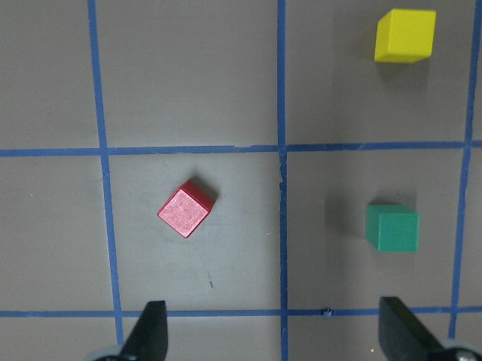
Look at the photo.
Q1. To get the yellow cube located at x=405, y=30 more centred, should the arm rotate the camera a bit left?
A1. no

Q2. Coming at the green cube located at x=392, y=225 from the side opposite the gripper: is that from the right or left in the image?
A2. right

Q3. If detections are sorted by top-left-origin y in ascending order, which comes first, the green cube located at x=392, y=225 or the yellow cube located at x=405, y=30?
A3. the yellow cube

